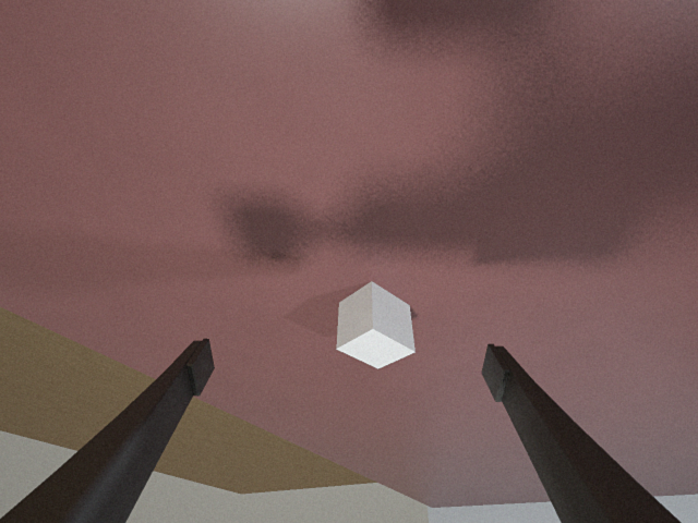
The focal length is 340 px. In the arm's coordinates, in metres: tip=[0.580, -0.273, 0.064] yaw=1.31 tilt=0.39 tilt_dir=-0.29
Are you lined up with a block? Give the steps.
Block: at (374, 326)
Going straight down, the gripper lands at: (352, 223)
Offset right in the image ≈ 0.014 m
Offset up in the image ≈ -0.047 m
Image right, in the arm's axes = (cos(yaw), sin(yaw)) = (cos(1.31), sin(1.31)) = (0.258, 0.966)
Image up, in the arm's axes = (-sin(yaw), cos(yaw)) = (-0.966, 0.258)
Move = offset right × image right + offset up × image up = 0.014 × (0.258, 0.966) + (-0.047) × (-0.966, 0.258) = (0.049, 0.001) m
Goal = tip + move = (0.580, -0.273) + (0.049, 0.001) = (0.629, -0.272) m
Length of the move = √(0.049² + 0.001²) = 0.049 m
Lined up (within 0.02 m)? 0.049 ≥ 0.02, so no
